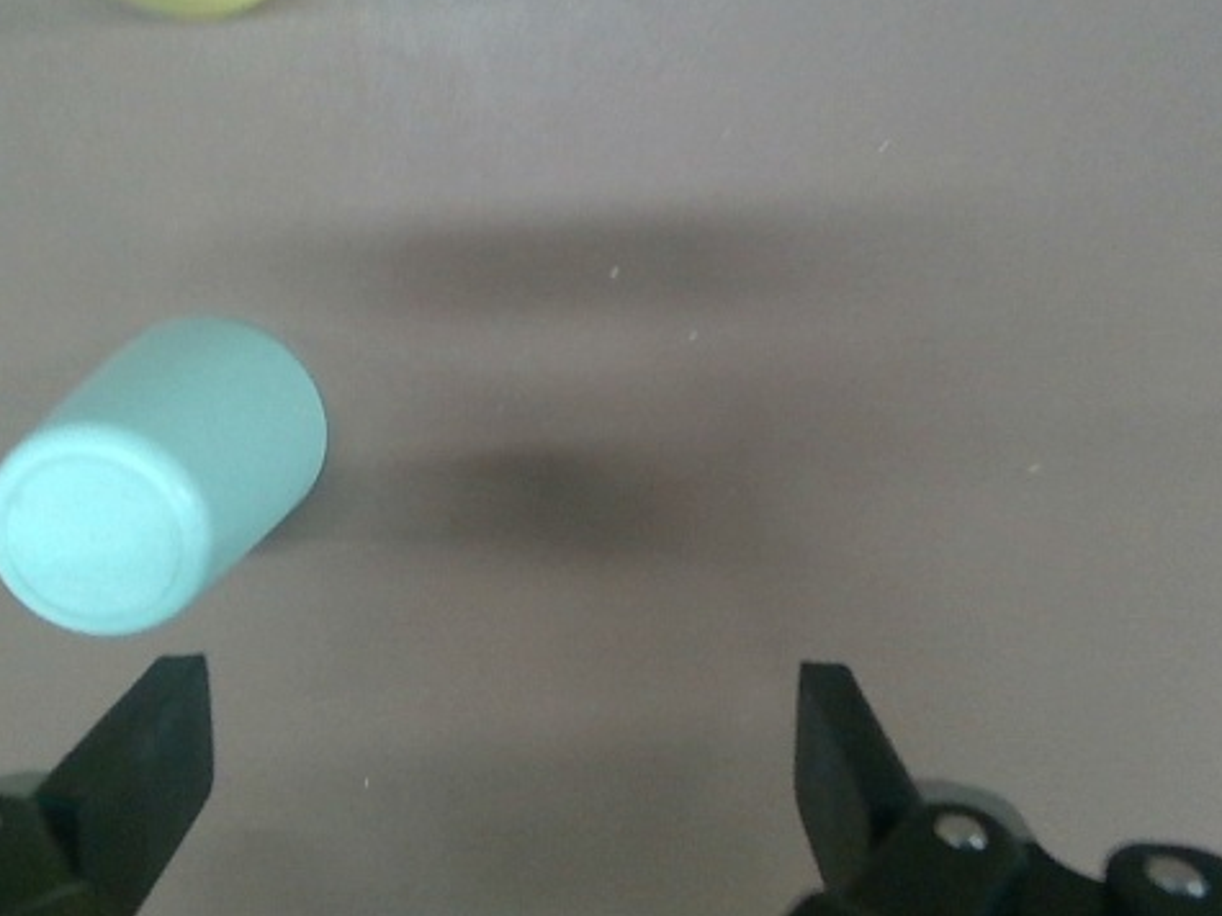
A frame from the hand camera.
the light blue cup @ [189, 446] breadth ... 6 cm.
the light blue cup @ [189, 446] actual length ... 10 cm.
